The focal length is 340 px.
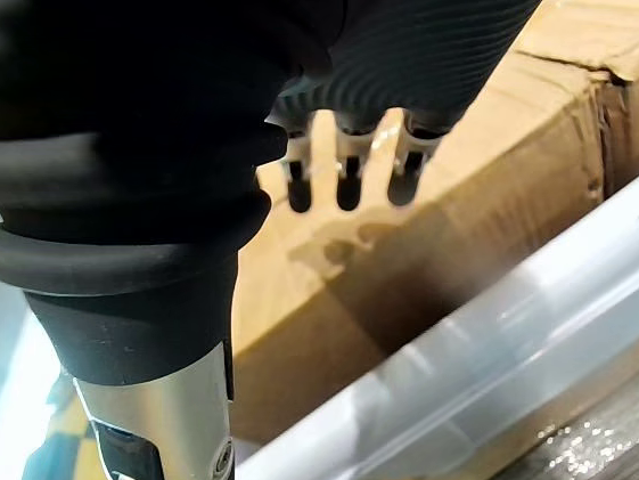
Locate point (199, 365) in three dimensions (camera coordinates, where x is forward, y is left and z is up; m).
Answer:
(0.067, 0.024, -0.025)

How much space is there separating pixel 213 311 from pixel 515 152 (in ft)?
0.53

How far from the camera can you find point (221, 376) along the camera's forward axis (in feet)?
0.25

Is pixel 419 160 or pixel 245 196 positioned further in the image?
pixel 419 160

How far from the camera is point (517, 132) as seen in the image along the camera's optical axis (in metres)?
0.16

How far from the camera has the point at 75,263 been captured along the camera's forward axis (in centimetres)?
4.8

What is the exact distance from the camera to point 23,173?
4.3 cm

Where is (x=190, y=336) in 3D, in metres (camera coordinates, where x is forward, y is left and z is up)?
(0.063, 0.024, -0.018)

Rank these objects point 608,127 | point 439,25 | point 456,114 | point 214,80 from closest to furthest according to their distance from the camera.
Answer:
1. point 214,80
2. point 439,25
3. point 456,114
4. point 608,127

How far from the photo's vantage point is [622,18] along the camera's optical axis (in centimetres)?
15.7

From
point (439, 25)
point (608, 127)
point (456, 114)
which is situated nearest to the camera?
point (439, 25)

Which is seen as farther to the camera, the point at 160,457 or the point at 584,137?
the point at 584,137

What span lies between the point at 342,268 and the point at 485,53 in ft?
0.38

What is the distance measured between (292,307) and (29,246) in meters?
0.14

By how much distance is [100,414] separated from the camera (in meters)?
0.07

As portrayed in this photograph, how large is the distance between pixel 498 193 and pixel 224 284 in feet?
0.50

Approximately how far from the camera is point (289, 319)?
0.591ft

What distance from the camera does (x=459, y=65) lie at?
82mm

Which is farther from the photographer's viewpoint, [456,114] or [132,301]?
[456,114]

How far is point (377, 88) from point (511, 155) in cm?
10.9

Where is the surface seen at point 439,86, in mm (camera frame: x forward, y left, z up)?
(89, -30, 39)

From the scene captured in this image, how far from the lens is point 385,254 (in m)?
0.18

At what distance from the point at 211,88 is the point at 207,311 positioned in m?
0.04
